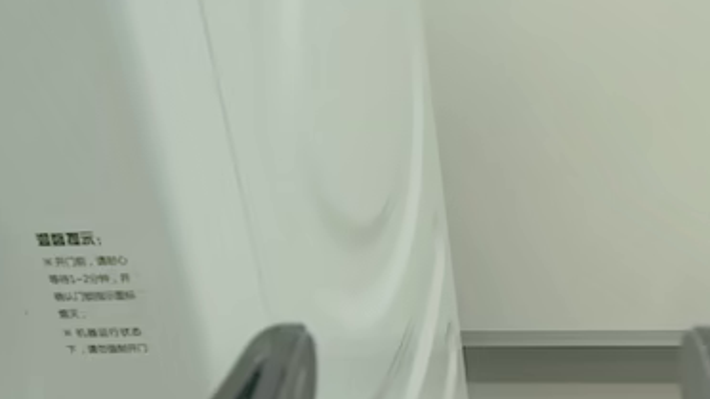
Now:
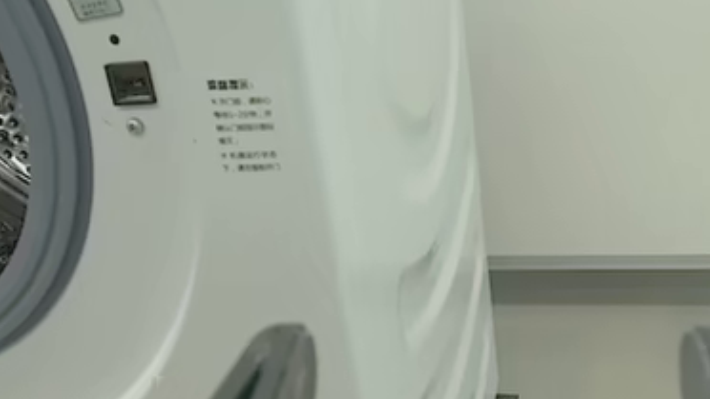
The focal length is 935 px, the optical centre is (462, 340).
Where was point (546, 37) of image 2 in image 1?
[529, 90]
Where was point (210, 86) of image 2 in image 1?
[42, 241]
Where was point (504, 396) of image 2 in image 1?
out of view
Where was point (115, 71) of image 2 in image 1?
out of view
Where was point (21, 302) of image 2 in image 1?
out of view
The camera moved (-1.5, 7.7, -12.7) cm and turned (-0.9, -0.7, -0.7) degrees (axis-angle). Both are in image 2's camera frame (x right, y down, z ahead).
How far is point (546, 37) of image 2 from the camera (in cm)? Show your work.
Same point in image 1: (529, 90)
Lens distortion: small
With the camera's turn undone = (529, 90) rotated by (0.9, 0.7, 0.7) degrees = (544, 75)
Shift in y = 75 - 37 = 38 px
Pixels from centre = 75 - 340 = -265 px
Depth = (focal length × move down - pixels from centre × move ahead) / shift = (935 × 7.7 - (-265) × (-12.7)) / 38 = (7199.5 - 3365.5) / 38 = 3834 / 38 = 100.9 cm
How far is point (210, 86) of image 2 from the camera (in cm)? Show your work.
Same point in image 1: (42, 241)
Lens distortion: small
With the camera's turn undone = (42, 241) rotated by (0.9, 0.7, 0.7) degrees = (56, 222)
Shift in x = 56 - 210 = -154 px
Pixels from centre = 56 - 462 = -406 px
Depth = (focal length × move right - pixels from centre × move ahead) / shift = (935 × (-1.5) - (-406) × (-12.7)) / (-154) = (-1402.5 - 5156.2) / (-154) = -6558.7 / (-154) = 42.6 cm
